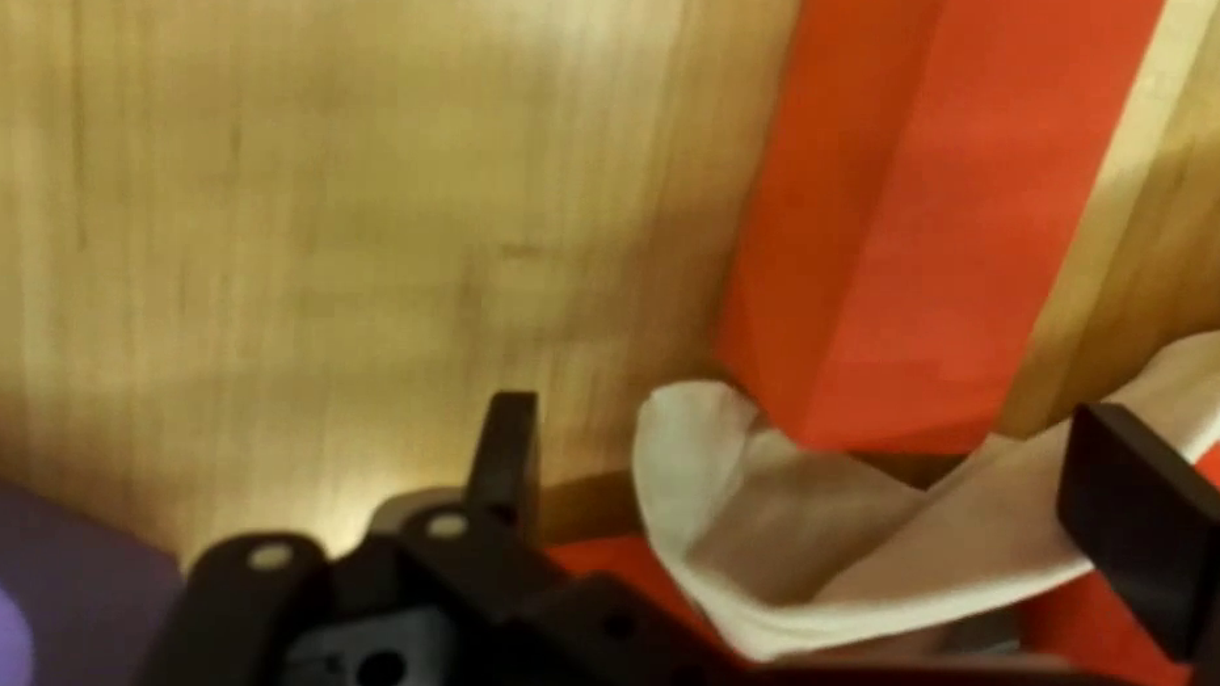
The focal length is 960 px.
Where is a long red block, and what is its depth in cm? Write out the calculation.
Pixel: (968, 171)
Opposite edges: (789, 66), (1094, 182)
Apparent size = sqrt((1094 - 789)^2 + (182 - 66)^2) = 326 px
Real size ≈ 5.0 cm
Depth = focal length * real size / apparent size = 960 * 5.0 / 326 = 14.7 cm
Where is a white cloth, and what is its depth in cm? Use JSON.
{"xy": [824, 524], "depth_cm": 17.8}
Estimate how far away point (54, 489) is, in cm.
15.8
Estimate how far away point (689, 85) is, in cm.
16.0
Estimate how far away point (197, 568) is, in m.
0.104
